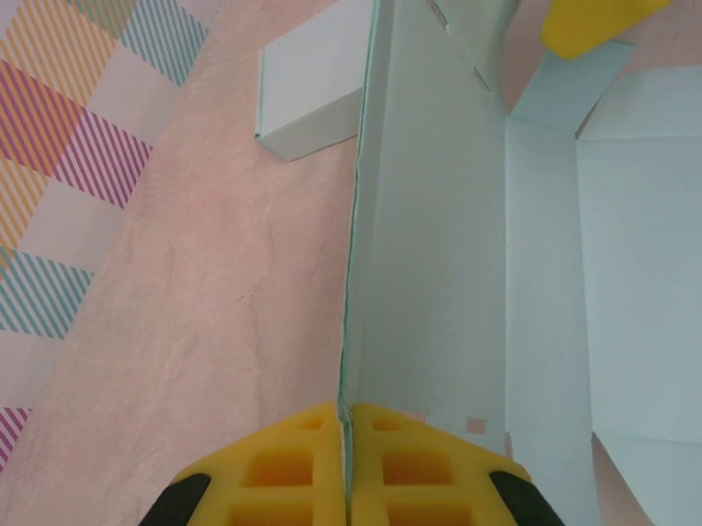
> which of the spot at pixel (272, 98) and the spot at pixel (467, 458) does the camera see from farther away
spot at pixel (272, 98)
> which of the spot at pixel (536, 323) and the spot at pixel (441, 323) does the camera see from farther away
spot at pixel (536, 323)
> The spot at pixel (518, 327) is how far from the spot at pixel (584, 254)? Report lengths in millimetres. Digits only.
56
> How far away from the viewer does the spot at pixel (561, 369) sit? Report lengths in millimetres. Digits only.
179
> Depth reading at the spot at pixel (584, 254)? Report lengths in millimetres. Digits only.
200
